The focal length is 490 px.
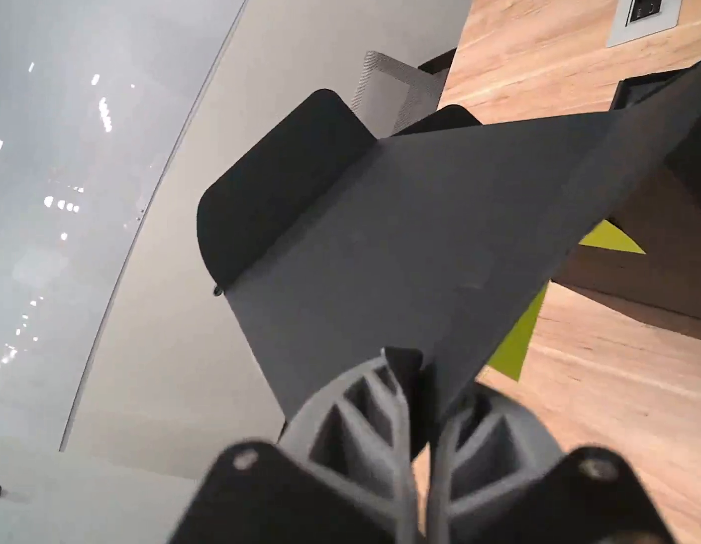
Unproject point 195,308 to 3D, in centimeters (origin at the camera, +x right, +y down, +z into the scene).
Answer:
(-82.3, 19.7, 263.9)

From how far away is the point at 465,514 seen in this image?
0.07m

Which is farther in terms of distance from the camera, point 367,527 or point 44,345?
point 44,345

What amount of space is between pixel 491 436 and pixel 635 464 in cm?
46.3

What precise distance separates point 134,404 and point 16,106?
1.57m

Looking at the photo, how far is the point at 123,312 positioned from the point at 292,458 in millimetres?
2681

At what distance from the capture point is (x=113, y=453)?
8.391 feet

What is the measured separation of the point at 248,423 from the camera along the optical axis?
2.81 m

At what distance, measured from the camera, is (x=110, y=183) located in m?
2.41

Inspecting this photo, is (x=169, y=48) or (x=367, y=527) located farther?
(x=169, y=48)

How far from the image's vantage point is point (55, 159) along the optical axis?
2310 millimetres

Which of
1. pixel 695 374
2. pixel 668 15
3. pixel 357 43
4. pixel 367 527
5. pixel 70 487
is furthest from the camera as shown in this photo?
pixel 357 43

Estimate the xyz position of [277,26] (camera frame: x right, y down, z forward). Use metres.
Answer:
(-0.428, -1.353, 2.607)

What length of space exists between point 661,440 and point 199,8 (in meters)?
2.78

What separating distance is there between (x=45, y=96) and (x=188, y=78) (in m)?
0.69

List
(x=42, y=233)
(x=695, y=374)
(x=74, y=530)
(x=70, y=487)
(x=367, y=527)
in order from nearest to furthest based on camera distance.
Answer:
1. (x=367, y=527)
2. (x=695, y=374)
3. (x=74, y=530)
4. (x=70, y=487)
5. (x=42, y=233)

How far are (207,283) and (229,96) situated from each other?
1.00m

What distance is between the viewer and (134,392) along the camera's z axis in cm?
257.2

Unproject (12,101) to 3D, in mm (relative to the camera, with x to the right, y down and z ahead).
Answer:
(-1631, -782, 2199)

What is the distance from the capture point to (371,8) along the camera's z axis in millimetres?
2577

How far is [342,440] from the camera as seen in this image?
3.89 inches

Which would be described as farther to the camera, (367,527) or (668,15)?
(668,15)

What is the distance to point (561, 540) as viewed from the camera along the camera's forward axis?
6.2 centimetres
